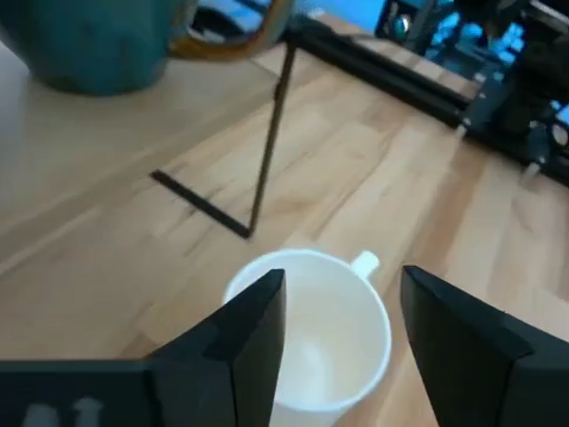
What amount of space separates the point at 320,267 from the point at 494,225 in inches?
11.57

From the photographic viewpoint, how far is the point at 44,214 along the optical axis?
13.6cm

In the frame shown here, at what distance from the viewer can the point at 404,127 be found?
0.53 metres

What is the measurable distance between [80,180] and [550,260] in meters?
0.45

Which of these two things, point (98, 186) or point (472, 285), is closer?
point (98, 186)

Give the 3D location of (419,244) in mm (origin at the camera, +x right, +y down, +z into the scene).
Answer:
(134, 31, 375)

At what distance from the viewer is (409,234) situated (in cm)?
38.1

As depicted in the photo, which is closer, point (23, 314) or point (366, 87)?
point (23, 314)

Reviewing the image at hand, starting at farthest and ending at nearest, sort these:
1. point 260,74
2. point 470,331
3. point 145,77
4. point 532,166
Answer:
point 532,166, point 260,74, point 145,77, point 470,331

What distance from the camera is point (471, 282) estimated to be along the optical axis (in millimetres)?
353

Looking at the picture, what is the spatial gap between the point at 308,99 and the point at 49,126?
15.88 inches

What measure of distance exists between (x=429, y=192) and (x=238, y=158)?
220 millimetres

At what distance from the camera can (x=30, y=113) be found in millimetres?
168

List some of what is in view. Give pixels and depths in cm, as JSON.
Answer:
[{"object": "white mug", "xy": [308, 331], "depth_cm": 25.1}]

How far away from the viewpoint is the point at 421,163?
474 mm

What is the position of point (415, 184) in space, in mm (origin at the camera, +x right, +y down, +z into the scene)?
(154, -34, 442)

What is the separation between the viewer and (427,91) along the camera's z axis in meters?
0.58

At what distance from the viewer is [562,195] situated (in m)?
0.49
